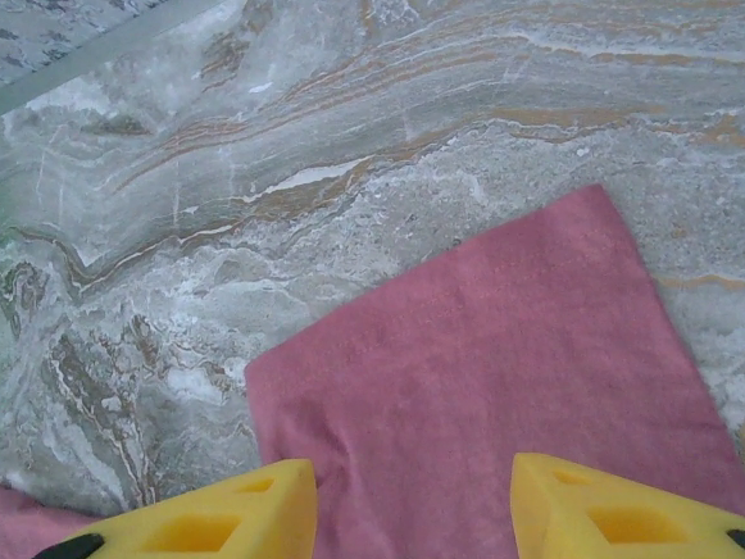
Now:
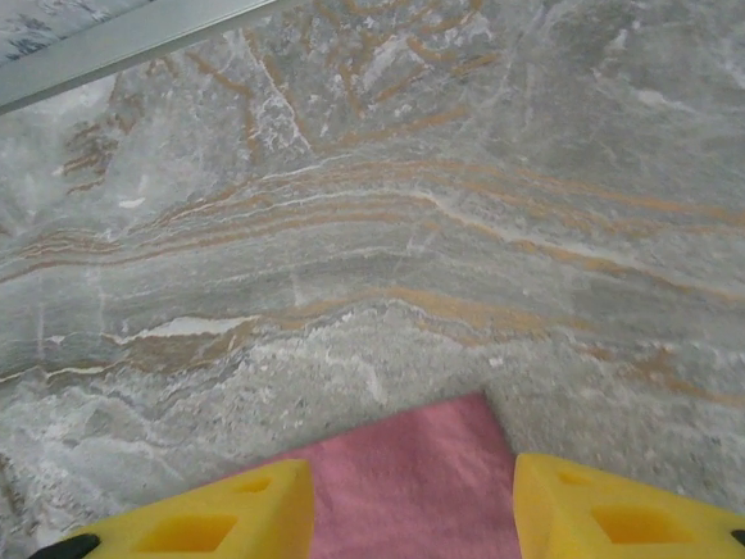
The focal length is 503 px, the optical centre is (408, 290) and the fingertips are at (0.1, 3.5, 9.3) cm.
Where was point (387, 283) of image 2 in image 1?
[487, 108]
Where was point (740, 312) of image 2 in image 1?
out of view
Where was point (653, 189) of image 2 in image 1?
out of view
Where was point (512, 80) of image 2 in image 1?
out of view
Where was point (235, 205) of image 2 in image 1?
[353, 72]
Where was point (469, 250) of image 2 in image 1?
[557, 69]
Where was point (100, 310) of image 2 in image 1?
[231, 179]
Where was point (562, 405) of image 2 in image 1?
[641, 176]
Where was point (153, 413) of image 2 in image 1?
[276, 253]
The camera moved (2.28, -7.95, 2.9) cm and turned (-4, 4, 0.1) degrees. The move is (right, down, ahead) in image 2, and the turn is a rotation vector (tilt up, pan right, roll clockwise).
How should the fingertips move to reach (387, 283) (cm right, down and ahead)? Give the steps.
Match in image 1: (487, 108)
Lens distortion: small
With the camera's turn undone = (487, 108) rotated by (4, -4, -0.1) degrees = (453, 69)
Parallax in y = 69 − 283 = -214 px
Pixels from centre = 69 − 290 = -221 px
Depth = (focal length × move down − pixels from centre × move ahead) / parallax = (503 × (-7.95) − (-221) × 2.9) / (-214) = (-3998.85 − (-640.9)) / (-214) = -3357.95 / (-214) = 15.7 cm
Right of the camera = (x − centre x) × depth / focal length = (387 − 408) × 15.7 / 503 = -0.7 cm
Down from the camera = (y − centre y) × depth / focal length = (283 − 290) × 15.7 / 503 = -0.2 cm
Offset = (right, down, depth) − fingertips = (-0.7, -0.2, 15.7) − (0.1, 3.5, 9.3) = (-0.8, -3.7, 6.4) cm
Is that point where the fingertips would close? no
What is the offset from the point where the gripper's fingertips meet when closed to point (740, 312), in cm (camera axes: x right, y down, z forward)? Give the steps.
Match in image 1: out of view, so can't triangulate
Depth ≈ 11.9 cm
Right of the camera = (x − centre x) × depth / focal length = (740 − 408) × 11.9 / 503 = 7.9 cm
Down from the camera = (y − centre y) × depth / focal length = (312 − 290) × 11.9 / 503 = 0.5 cm
Offset = (right, down, depth) − fingertips = (7.9, 0.5, 11.9) − (0.1, 3.5, 9.3) = (7.8, -3.0, 2.6) cm
Is that point where the fingertips would close? no
